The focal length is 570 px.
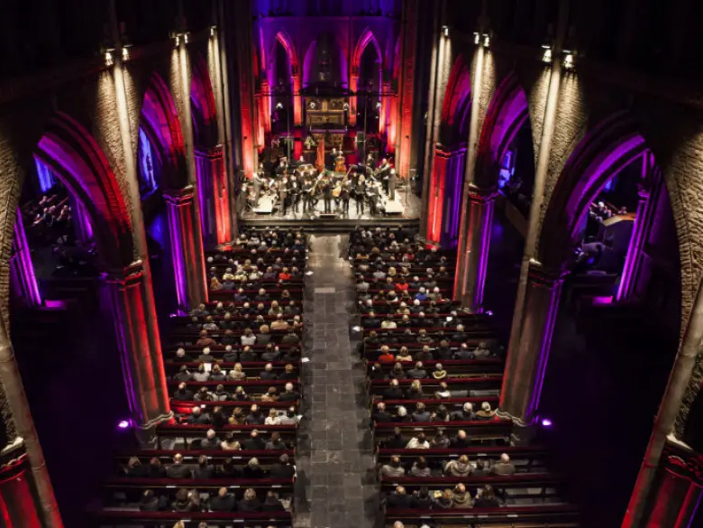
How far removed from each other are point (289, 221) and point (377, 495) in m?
14.6

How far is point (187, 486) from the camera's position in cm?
1057

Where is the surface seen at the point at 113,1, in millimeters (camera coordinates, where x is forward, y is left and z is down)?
(10088, 4317, -4747)

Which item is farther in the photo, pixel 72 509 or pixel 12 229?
pixel 72 509

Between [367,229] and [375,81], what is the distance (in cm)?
1843

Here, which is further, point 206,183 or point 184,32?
point 206,183

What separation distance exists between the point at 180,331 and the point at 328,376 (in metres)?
4.43

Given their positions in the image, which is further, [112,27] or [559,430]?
[559,430]

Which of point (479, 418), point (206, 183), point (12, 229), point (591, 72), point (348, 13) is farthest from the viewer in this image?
point (348, 13)

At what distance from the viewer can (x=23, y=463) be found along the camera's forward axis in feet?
23.7

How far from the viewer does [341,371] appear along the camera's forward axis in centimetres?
1520

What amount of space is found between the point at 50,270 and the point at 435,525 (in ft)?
54.3

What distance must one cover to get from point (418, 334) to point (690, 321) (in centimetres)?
921

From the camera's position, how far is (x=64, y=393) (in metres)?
13.9

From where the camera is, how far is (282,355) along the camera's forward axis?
49.4ft

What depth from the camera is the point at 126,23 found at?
11.6 m

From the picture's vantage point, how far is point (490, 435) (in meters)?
12.9

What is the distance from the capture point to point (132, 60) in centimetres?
1157

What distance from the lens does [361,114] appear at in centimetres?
3787

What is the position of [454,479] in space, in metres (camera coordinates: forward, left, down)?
(10.81, -1.95, 4.08)

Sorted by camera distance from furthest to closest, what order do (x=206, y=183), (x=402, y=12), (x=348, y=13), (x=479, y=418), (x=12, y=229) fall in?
(x=348, y=13) > (x=402, y=12) > (x=206, y=183) > (x=479, y=418) > (x=12, y=229)

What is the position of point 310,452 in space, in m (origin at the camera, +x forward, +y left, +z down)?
(12.45, 0.91, 4.15)

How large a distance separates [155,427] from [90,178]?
5859 millimetres
